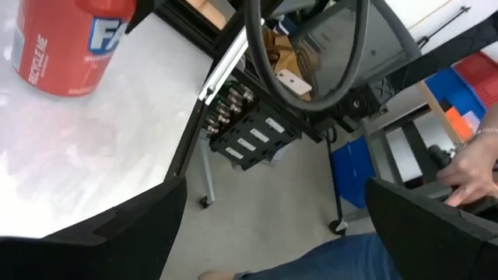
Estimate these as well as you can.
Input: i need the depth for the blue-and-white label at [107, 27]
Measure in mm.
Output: 190 mm
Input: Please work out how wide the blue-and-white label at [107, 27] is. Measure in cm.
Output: 2.3 cm
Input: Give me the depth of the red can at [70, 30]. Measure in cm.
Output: 18.1 cm
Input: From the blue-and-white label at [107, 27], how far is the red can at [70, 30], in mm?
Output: 25 mm
